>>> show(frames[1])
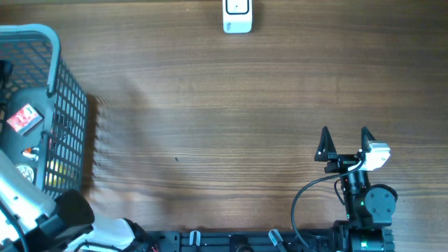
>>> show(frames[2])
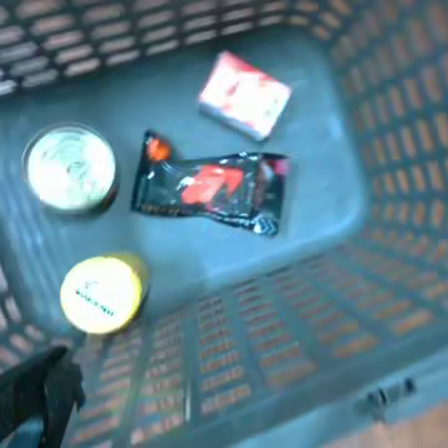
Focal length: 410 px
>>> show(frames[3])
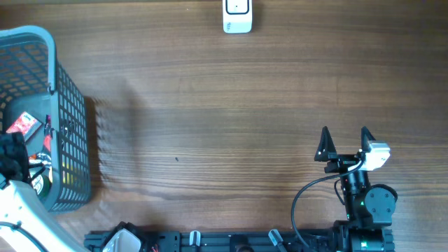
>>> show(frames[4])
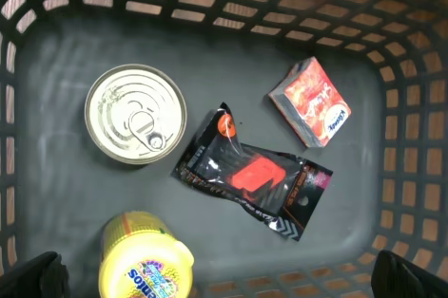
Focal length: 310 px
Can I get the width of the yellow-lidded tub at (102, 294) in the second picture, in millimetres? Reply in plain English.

The yellow-lidded tub at (102, 294) in the second picture: about 62 millimetres.

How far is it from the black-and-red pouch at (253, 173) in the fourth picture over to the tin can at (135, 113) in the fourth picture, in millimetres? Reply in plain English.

Looks like 117 millimetres.

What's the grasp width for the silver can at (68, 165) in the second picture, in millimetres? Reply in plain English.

Best guess: 73 millimetres.

